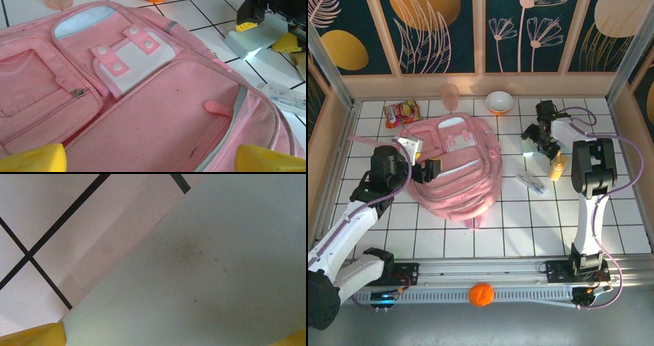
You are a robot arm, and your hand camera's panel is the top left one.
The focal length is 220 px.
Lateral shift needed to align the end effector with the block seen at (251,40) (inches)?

About 8.4 in to the right, I think.

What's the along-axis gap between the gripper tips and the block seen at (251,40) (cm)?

Close to 36.3 cm.

